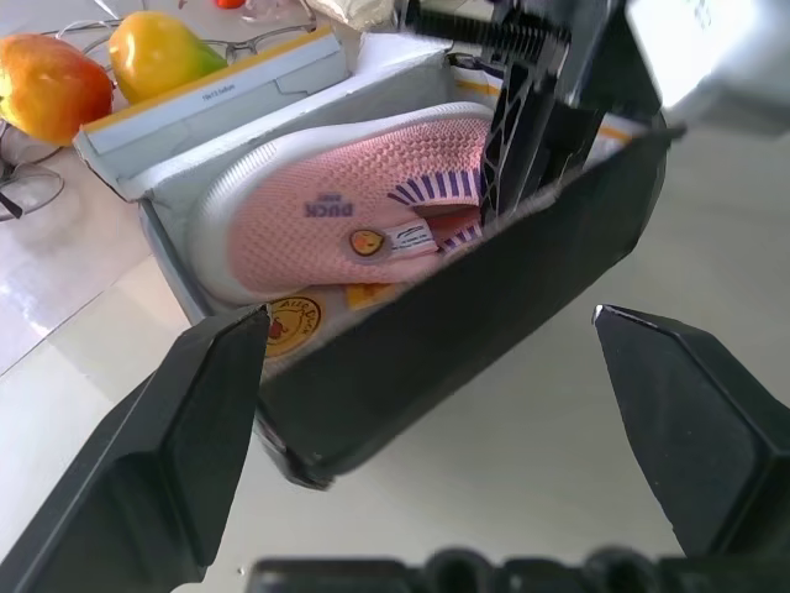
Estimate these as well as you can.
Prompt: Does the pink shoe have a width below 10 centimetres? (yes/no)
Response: Yes.

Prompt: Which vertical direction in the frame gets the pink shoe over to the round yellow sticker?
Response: Down.

